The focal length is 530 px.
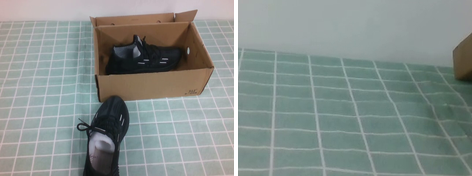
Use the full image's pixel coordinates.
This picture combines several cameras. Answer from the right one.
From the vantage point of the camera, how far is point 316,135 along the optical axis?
532mm

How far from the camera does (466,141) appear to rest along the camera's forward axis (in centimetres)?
55.2

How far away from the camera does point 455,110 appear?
61.7cm

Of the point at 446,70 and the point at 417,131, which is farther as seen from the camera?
the point at 446,70

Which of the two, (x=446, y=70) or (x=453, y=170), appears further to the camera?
(x=446, y=70)

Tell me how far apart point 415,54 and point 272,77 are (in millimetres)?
211

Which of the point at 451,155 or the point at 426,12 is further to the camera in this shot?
the point at 426,12

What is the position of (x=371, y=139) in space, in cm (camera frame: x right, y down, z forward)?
(1.6, 5.1, 53.6)

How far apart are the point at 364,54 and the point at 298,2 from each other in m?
0.118

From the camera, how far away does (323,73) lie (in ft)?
2.248

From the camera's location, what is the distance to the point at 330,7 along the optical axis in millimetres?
707

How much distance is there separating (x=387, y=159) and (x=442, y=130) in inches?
3.65

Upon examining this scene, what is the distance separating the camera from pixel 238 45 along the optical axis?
0.725 meters

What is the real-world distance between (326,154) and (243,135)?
8.4 centimetres

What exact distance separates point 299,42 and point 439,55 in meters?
0.199

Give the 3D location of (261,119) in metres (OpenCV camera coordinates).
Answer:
(-0.097, 0.032, 0.551)

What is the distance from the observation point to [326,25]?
0.719 m

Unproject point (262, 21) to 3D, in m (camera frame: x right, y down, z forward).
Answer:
(-0.125, -0.090, 0.711)

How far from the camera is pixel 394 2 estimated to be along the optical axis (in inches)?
27.93

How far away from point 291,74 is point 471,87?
231 mm

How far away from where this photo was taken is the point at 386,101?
0.623 meters
